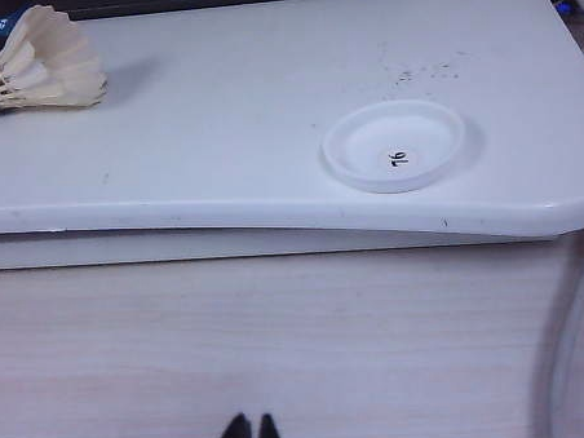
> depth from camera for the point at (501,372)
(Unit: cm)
Roughly 25.0 centimetres
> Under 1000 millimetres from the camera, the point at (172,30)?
Yes
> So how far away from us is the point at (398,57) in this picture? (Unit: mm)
Roughly 361 millimetres
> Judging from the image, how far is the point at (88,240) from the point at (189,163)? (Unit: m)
Roughly 0.068 metres
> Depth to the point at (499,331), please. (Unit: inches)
Roughly 10.4 inches
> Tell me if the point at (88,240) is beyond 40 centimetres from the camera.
No
